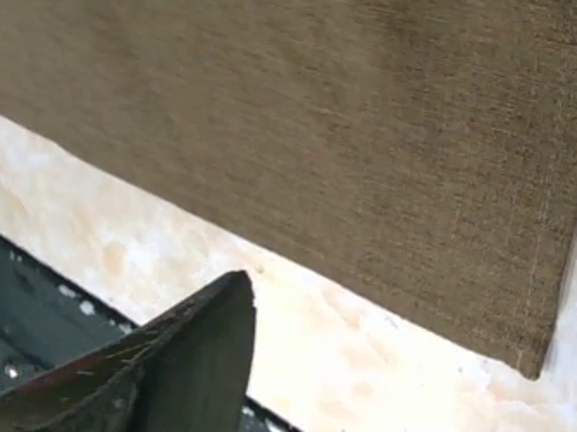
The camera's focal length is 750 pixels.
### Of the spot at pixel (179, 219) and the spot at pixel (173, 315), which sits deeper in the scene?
The spot at pixel (179, 219).

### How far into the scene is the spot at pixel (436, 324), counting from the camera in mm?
About 227 millimetres.

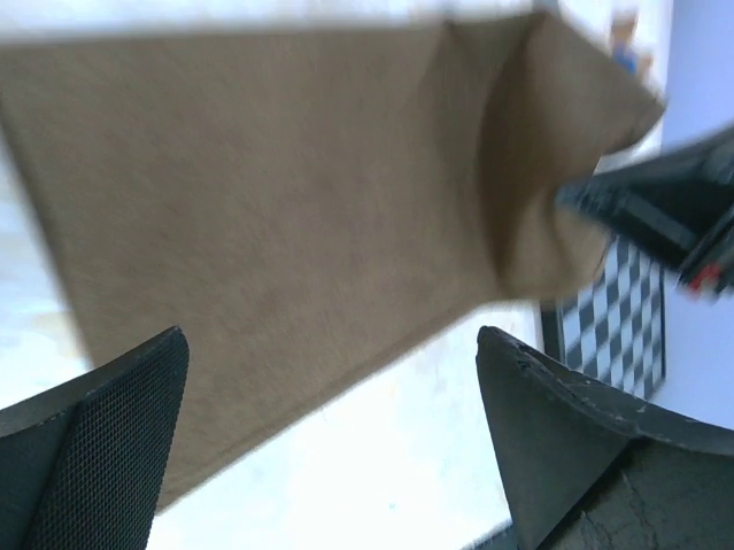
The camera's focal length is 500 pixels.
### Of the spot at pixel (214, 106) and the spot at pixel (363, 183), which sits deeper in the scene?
The spot at pixel (363, 183).

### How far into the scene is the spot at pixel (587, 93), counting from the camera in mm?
About 331 millimetres.

